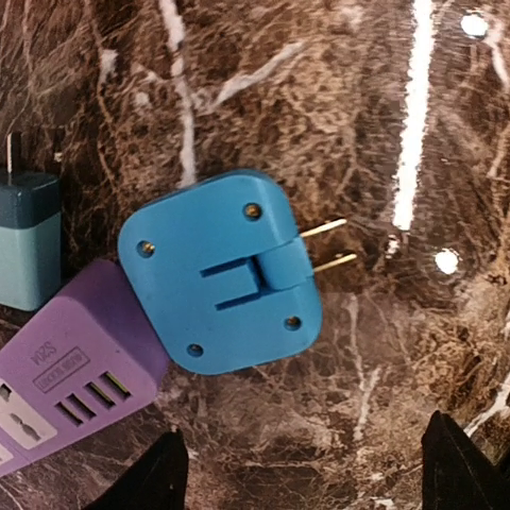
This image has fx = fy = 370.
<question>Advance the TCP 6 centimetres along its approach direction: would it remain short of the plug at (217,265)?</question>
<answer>no</answer>
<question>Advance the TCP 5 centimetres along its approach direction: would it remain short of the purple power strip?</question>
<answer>no</answer>
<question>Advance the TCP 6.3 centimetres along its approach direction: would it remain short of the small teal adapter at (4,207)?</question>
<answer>no</answer>
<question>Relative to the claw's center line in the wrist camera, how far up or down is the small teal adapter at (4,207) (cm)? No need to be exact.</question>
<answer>Estimate: 6 centimetres up.</answer>
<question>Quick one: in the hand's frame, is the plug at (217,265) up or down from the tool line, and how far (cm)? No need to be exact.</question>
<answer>Roughly 4 centimetres up.</answer>
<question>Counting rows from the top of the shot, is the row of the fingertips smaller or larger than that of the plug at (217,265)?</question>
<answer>The row number is larger for the fingertips.</answer>
